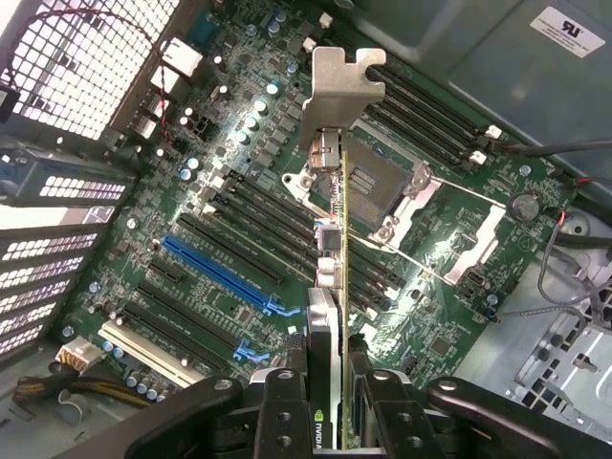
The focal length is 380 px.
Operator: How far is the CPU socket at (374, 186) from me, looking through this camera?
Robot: I'd estimate 28.1 cm.
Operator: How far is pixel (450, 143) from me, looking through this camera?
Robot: I'd estimate 27.7 cm.
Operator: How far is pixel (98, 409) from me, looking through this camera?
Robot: I'd estimate 26.5 cm.
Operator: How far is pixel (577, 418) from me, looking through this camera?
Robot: I'd estimate 25.2 cm.
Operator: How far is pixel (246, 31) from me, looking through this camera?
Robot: I'd estimate 27.7 cm.
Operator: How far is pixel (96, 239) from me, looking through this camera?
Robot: I'd estimate 27.8 cm.
